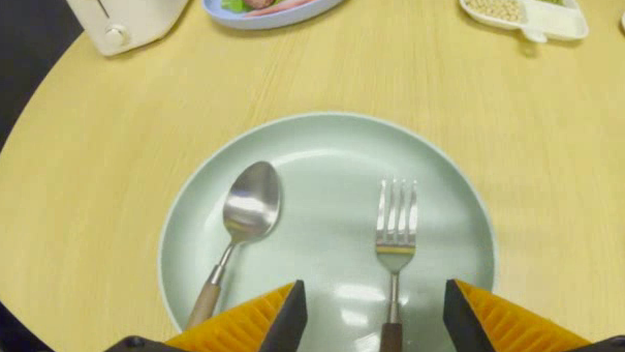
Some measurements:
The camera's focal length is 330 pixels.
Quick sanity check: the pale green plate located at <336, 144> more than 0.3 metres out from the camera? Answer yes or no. No.
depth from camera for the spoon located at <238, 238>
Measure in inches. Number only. 8.6
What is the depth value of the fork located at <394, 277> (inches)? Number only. 7.6
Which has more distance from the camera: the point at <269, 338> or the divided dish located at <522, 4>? divided dish located at <522, 4>
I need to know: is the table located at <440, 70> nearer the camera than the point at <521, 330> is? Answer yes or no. No.
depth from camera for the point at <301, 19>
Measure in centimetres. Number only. 33.0
